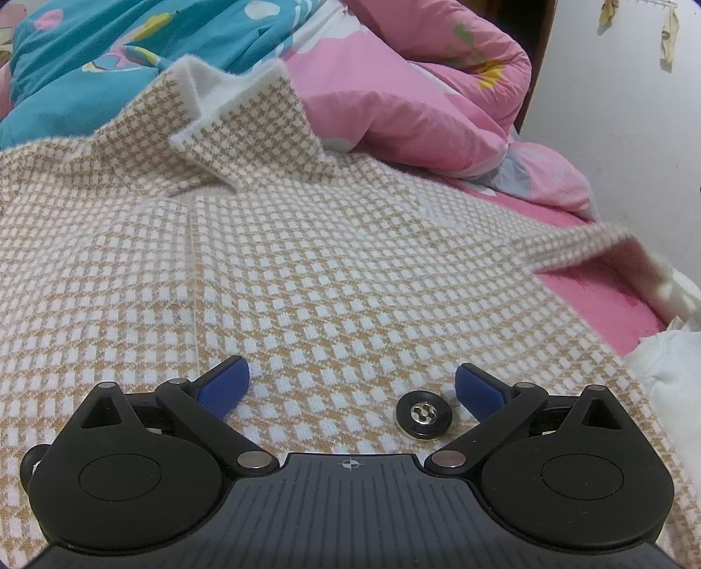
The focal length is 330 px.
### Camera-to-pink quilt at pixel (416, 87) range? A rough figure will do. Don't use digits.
thirty-eight centimetres

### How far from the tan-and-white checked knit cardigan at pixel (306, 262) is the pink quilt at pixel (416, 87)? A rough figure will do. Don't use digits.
thirty-two centimetres

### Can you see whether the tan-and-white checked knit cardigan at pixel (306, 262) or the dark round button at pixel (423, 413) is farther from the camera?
the tan-and-white checked knit cardigan

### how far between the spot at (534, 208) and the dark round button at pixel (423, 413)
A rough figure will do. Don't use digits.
fifty-four centimetres

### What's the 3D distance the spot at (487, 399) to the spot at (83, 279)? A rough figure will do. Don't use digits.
twenty-two centimetres

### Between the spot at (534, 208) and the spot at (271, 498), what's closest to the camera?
the spot at (271, 498)

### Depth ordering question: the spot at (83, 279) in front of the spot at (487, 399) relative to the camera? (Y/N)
N

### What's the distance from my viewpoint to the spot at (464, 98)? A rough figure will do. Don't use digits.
forty-eight centimetres

